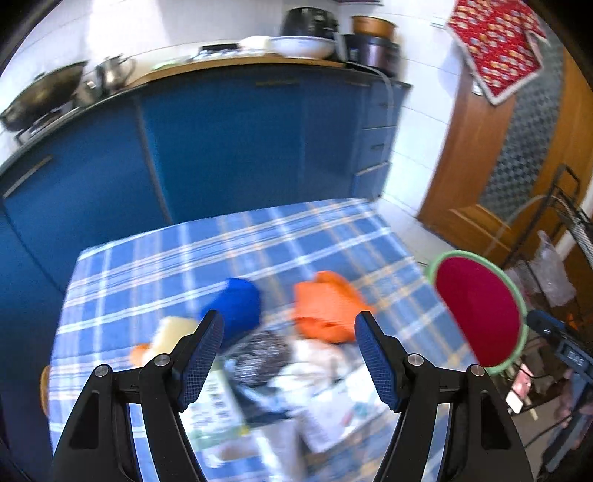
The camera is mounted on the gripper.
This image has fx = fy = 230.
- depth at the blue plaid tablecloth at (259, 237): 33.7 centimeters
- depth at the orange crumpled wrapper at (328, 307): 20.7 centimeters
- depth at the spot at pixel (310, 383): 16.2 centimeters
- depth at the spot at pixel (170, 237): 33.4 centimeters
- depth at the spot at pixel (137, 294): 25.9 centimeters
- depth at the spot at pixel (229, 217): 36.6 centimeters
